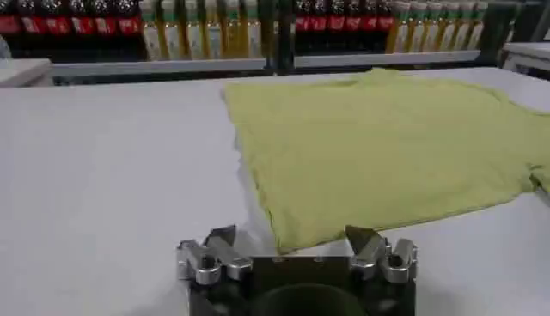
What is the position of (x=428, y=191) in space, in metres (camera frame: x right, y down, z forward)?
(0.155, 0.030, 0.288)

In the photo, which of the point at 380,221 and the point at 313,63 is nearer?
the point at 380,221

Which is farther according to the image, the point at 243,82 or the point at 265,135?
the point at 243,82

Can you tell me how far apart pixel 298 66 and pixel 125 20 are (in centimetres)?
62.8

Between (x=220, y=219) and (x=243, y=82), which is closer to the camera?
(x=220, y=219)

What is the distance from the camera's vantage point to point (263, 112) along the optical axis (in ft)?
1.511

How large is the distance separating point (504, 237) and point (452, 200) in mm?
51

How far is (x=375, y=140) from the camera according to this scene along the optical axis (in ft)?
1.260

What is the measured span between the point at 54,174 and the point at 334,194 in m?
0.292

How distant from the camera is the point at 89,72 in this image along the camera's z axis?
967 millimetres

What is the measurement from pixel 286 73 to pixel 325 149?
77.2 cm

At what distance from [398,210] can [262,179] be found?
13.4 centimetres

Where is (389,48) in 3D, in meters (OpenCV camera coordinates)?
(0.488, -0.485, 1.210)

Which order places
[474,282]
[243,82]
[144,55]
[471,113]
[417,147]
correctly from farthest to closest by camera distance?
[144,55] > [243,82] > [471,113] > [417,147] > [474,282]

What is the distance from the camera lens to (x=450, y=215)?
26.0 centimetres

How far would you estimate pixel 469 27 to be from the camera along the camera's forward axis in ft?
4.016

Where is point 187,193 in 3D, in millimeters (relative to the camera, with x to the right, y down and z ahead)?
(-85, 31, 275)

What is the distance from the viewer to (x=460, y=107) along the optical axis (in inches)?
19.75

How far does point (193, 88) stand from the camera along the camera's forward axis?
54.9cm

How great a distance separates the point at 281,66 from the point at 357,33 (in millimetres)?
370

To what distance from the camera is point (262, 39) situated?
1.074m

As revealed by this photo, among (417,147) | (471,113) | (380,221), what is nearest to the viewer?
(380,221)

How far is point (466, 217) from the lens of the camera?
0.255 metres
